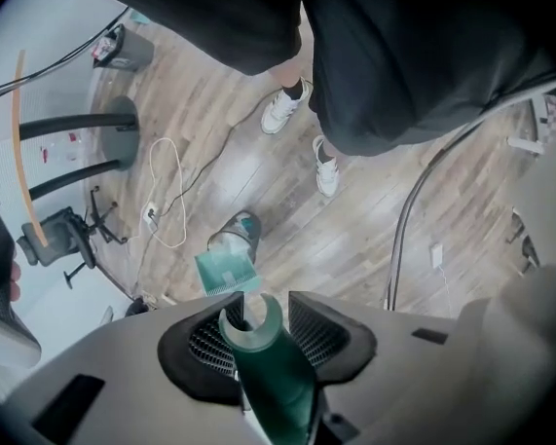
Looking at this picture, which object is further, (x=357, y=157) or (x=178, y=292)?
(x=178, y=292)

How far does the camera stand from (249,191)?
2.555 feet

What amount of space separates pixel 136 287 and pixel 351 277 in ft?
9.01

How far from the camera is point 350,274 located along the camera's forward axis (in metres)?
0.99

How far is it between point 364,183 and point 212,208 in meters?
0.88

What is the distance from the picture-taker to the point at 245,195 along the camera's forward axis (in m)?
0.79

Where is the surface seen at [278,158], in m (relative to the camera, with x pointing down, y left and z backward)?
(-0.318, -0.008, -0.692)

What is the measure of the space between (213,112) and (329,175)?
0.66 meters

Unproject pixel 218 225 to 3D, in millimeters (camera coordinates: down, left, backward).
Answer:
(19, 379, -892)

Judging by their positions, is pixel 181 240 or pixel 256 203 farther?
pixel 181 240

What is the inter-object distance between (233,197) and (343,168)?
0.61m

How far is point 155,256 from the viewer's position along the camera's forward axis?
3.675ft

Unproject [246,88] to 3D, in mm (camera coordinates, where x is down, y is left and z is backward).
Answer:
(-647, 137, -546)

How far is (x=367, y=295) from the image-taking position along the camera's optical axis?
1.10m

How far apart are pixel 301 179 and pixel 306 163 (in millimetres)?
86

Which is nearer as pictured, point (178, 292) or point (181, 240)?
point (181, 240)

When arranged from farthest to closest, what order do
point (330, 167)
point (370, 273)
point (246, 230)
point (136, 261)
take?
point (136, 261) → point (370, 273) → point (246, 230) → point (330, 167)

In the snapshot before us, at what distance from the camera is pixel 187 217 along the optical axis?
88.8 cm

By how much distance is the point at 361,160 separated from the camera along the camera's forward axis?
65.7 centimetres

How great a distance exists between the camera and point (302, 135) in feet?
2.09

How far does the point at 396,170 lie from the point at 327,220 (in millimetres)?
471

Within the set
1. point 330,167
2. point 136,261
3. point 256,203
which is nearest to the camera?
point 330,167

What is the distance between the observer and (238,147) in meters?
0.68
